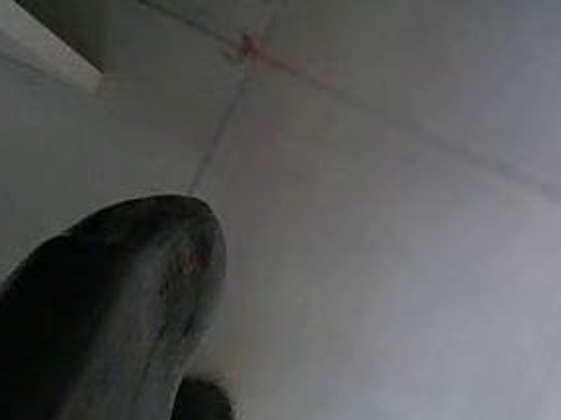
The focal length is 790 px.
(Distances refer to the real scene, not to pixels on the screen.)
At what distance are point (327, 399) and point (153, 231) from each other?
1.968 feet

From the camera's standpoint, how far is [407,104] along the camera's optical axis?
0.683 m

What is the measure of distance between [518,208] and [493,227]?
0.093 ft

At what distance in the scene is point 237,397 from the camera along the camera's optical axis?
0.667 metres

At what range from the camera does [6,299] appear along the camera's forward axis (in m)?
0.078

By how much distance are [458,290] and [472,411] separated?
0.336ft

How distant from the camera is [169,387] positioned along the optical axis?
9.4 centimetres

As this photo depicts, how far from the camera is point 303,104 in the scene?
2.235 ft

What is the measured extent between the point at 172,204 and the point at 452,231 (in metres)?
0.592

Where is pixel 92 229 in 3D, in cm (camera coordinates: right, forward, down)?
(-2.0, 9.1, 0.2)

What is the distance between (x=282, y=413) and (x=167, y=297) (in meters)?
0.600

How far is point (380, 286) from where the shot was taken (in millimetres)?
667

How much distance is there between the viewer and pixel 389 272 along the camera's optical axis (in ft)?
2.189

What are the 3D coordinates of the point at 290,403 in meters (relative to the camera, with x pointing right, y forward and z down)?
(0.010, 0.665, 0.159)

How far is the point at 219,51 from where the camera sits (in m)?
0.684

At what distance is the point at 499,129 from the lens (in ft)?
2.222

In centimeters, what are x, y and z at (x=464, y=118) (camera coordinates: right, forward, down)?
(16.2, 68.1, -8.1)
